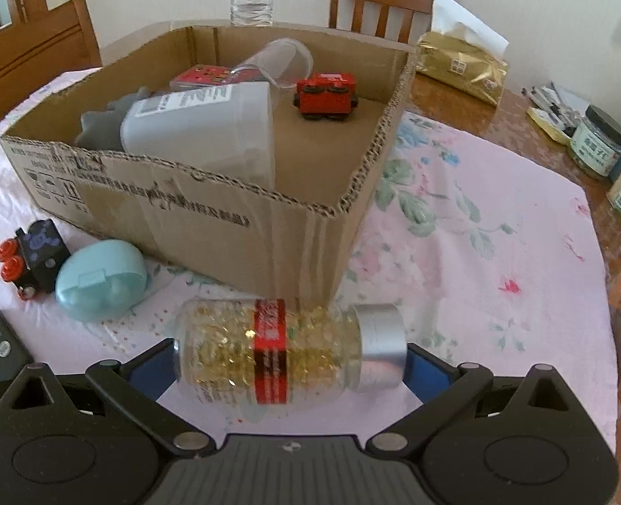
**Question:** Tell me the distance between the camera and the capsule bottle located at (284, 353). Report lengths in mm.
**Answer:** 113 millimetres

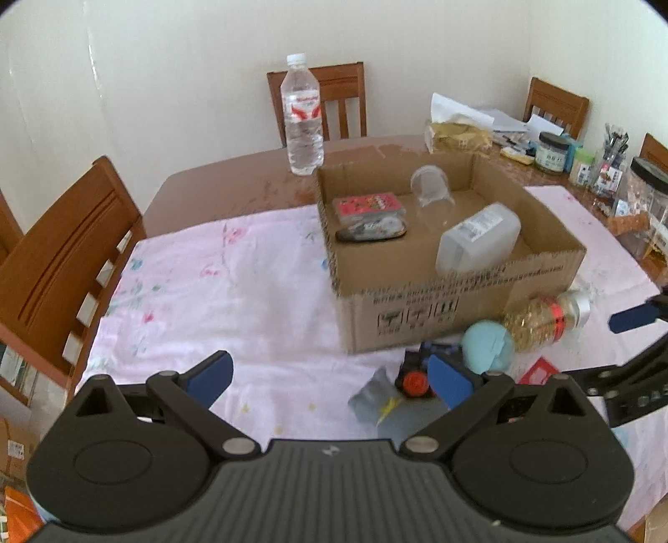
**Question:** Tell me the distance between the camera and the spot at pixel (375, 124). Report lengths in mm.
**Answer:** 1261 millimetres

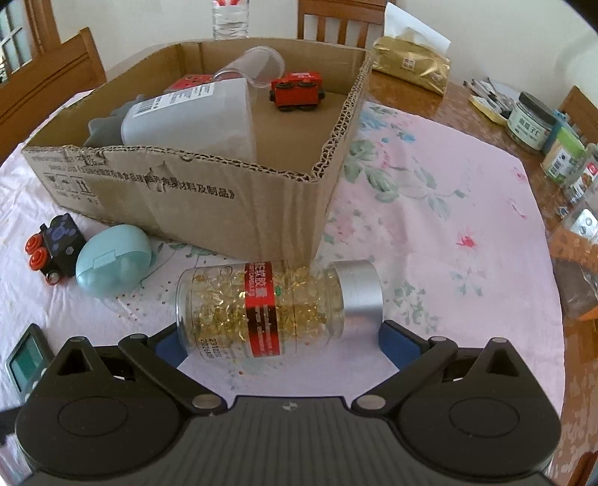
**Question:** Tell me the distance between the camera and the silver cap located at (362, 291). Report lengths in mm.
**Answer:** 112 millimetres

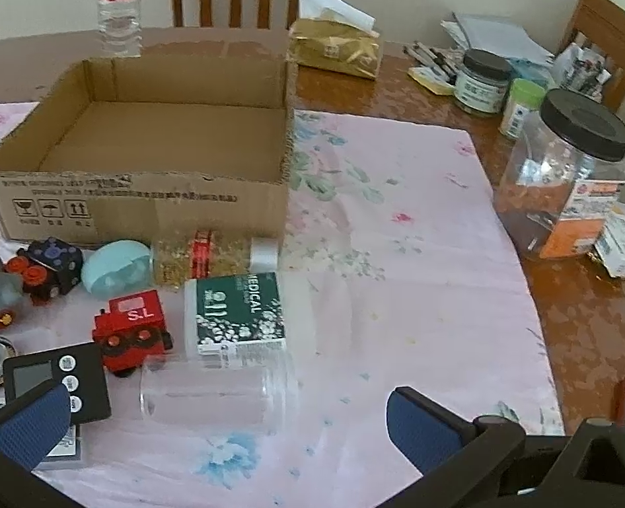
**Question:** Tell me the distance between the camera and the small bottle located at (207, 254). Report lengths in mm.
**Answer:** 342 millimetres

